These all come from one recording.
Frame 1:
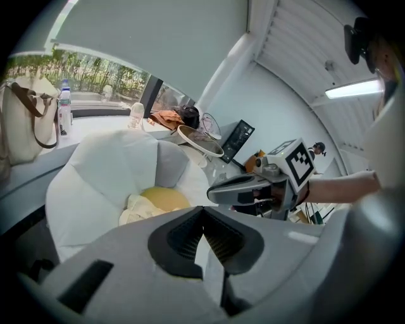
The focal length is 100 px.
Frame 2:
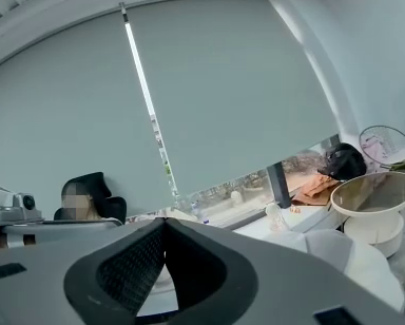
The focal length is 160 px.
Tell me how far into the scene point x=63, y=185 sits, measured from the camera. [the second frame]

2.8 feet

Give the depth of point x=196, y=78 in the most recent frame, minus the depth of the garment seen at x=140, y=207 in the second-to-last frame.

2.4 feet

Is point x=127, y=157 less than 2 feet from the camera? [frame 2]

no

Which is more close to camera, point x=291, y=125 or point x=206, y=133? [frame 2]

point x=206, y=133

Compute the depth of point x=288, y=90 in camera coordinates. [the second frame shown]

4.3 feet

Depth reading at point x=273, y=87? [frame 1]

6.0 feet

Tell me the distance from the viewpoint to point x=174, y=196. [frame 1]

1.9 feet

